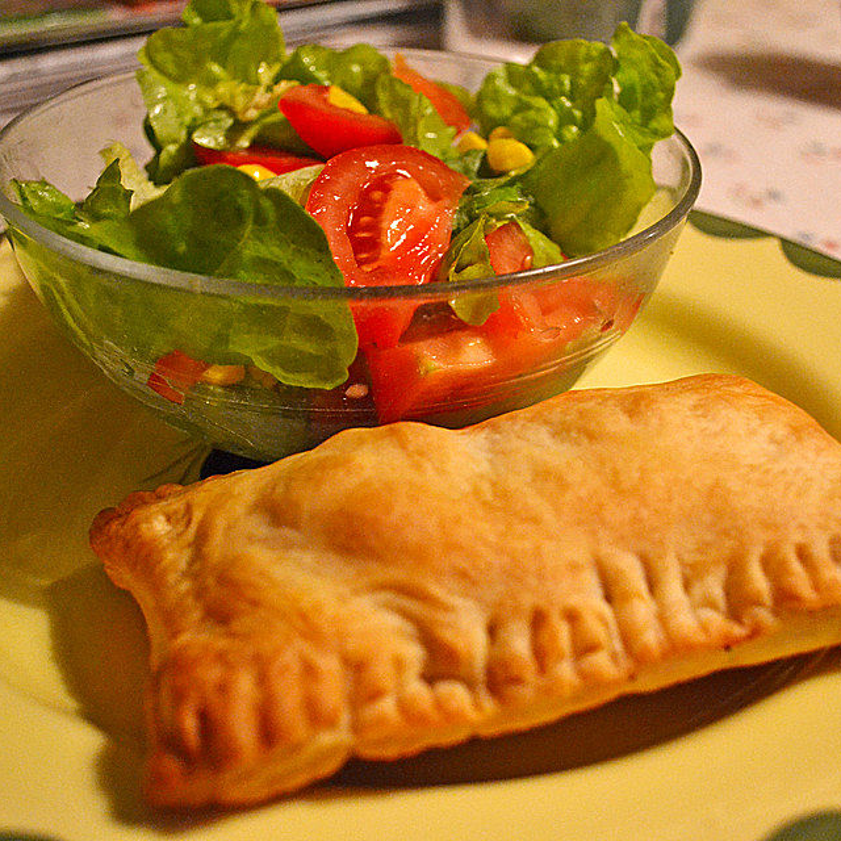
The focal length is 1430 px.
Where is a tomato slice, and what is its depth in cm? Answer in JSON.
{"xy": [386, 226], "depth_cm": 28.9}
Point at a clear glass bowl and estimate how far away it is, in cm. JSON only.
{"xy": [258, 397], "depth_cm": 27.9}
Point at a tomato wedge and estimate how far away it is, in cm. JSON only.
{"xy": [496, 338], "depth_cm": 27.8}
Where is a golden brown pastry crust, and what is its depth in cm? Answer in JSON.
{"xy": [518, 578], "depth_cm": 23.2}
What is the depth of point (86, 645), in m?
0.26
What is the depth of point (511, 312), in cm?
27.4
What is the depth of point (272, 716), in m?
0.22
